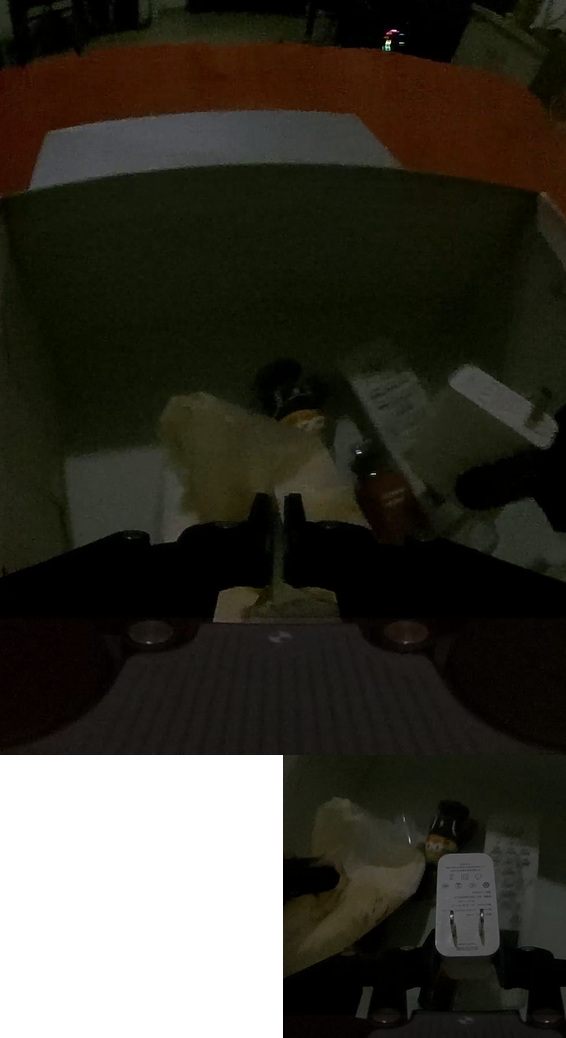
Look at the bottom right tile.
The camera sees the spot at pixel <531, 770> at a depth of 7.6 inches.
Of the spot at pixel <427, 807> and the spot at pixel <558, 916>, the one nearer the lens is the spot at pixel <558, 916>.
The spot at pixel <356, 759> lies at a distance from the spot at pixel <531, 770> of about 7.5 inches.
The segment joining the spot at pixel <538, 891> and the spot at pixel <549, 833> has a length of 2.1 inches.
